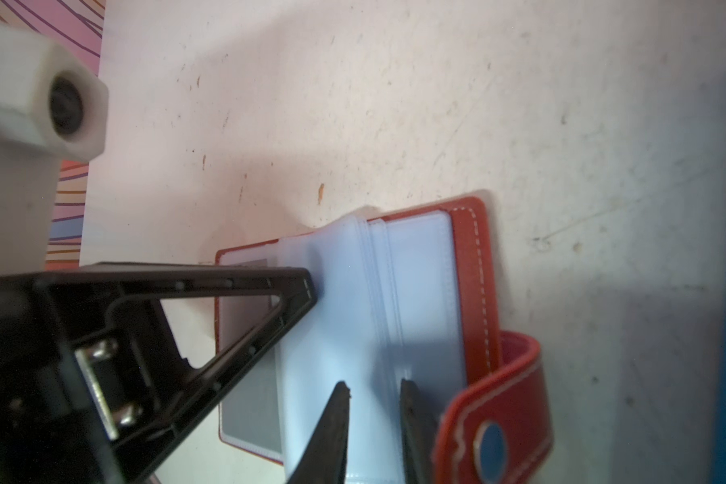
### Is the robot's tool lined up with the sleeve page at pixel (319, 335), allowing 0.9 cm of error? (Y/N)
N

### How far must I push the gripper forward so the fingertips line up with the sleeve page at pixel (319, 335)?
0.028 m

